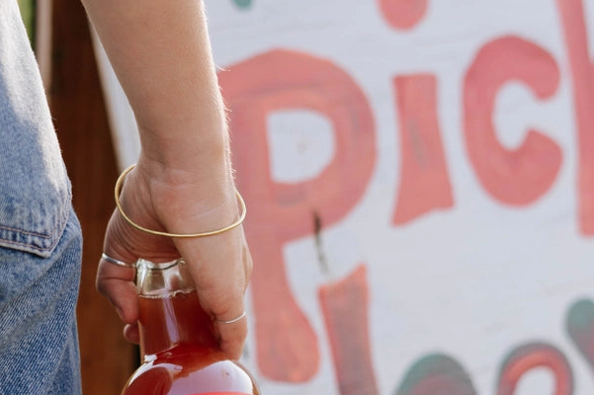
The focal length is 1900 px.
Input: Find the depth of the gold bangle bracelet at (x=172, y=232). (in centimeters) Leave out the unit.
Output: 97.7
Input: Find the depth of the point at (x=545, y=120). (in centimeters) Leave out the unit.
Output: 144.7
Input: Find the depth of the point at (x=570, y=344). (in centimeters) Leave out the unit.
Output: 143.5
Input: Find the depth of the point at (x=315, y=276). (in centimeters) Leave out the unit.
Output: 131.0
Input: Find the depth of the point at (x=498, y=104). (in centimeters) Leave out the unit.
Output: 142.1
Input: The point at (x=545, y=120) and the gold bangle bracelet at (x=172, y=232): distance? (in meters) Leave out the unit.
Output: 0.549
